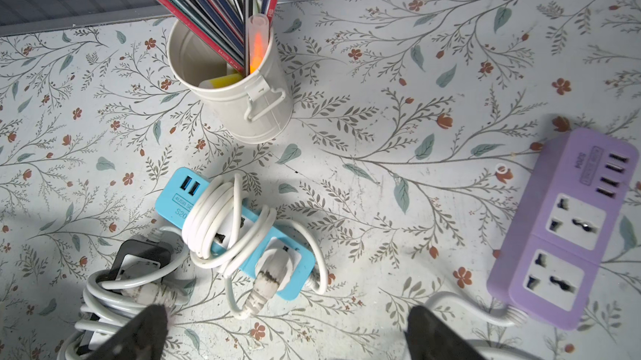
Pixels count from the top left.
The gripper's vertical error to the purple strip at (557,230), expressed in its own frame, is 4.1 cm down.
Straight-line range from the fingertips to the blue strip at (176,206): 17.7 cm.
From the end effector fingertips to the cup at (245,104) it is 16.8 cm.
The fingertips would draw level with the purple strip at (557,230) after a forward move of 10.7 cm.
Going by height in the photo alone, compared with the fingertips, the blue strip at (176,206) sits higher.
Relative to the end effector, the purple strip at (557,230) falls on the right.
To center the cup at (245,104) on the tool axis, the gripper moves 4.0 cm left and 4.6 cm up.
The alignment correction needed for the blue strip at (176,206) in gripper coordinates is 10.8 cm left and 3.8 cm down.
